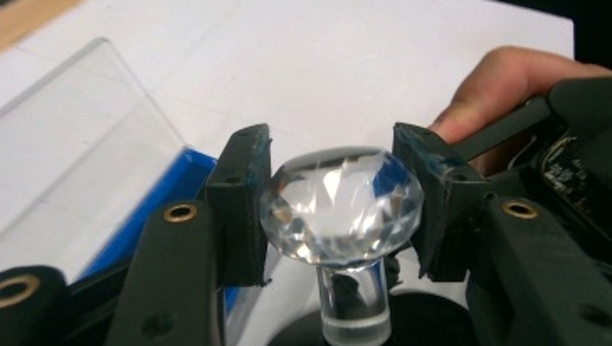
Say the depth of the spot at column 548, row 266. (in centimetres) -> 6.1
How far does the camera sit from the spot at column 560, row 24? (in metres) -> 0.398
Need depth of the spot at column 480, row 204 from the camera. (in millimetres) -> 80
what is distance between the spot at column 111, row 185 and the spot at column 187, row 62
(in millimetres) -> 139
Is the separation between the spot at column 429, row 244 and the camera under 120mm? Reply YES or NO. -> YES
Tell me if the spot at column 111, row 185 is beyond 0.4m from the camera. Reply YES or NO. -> NO
